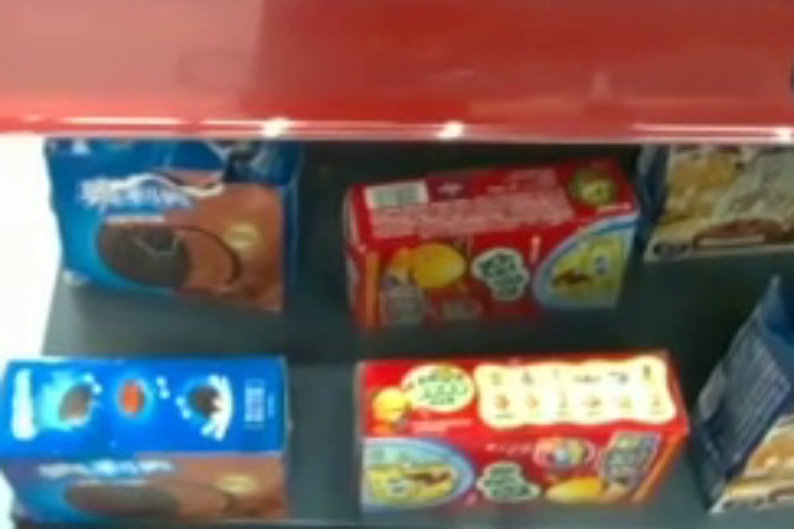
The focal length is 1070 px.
Looking at the frame, which way is the blue box at (138,435) from the red box at (491,240), up or down?
A) down
B) up
Answer: A
Horizontally in the image, is the red box at (491,240) on the left or the right of the blue box at (138,435)?
A) left
B) right
Answer: B
